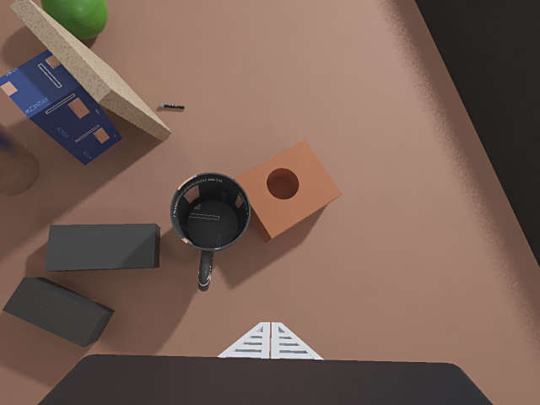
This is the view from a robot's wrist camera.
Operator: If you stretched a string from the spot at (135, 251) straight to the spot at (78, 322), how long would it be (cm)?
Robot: 7.8 centimeters
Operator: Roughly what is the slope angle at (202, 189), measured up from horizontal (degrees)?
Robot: 85 degrees
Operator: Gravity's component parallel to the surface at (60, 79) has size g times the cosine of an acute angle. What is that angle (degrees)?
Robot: 90 degrees
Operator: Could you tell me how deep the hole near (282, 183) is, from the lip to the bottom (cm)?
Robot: 3.4 centimeters
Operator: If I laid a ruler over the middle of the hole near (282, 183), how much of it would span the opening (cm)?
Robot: 3.5 centimeters
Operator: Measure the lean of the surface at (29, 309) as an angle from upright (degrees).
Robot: 90 degrees
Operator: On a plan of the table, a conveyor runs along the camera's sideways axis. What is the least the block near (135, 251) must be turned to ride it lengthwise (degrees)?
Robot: 2 degrees
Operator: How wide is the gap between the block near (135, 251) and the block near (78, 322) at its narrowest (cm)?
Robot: 1.1 centimeters
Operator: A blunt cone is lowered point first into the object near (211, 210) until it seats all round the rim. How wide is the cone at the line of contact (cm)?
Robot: 6.7 centimeters
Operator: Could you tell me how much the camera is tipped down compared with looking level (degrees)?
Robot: 74 degrees
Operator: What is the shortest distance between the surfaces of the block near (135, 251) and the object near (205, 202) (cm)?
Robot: 2.5 centimeters
